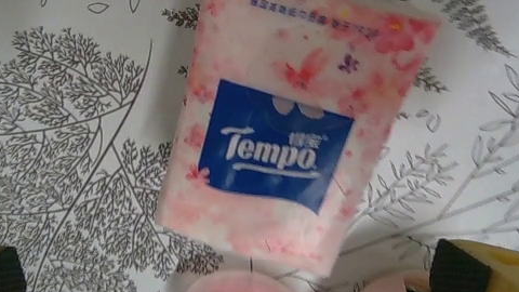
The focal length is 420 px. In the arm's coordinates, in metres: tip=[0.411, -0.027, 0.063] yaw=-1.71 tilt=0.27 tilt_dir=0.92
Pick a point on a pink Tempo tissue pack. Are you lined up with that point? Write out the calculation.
Pink Tempo tissue pack: pixel (294, 125)
Where the gripper would land: (242, 217)
Error right in the image ≈ 0.013 m
Error up in the image ≈ 0.026 m
Image right, in the arm's axes = (cos(yaw), sin(yaw)) = (cos(-1.71), sin(-1.71)) = (-0.139, -0.990)
Image up, in the arm's axes = (-sin(yaw), cos(yaw)) = (0.990, -0.139)
Move = error right · image right + error up · image up = 0.013 · (-0.139, -0.990) + 0.026 · (0.990, -0.139) = (0.024, -0.016) m
Goal = tip + move = (0.411, -0.027) + (0.024, -0.016) = (0.435, -0.043) m
Distance to move = √(0.024² + (-0.016)²) = 0.029 m
Lined up (within 0.02 m)? 0.029 ≥ 0.02, so no
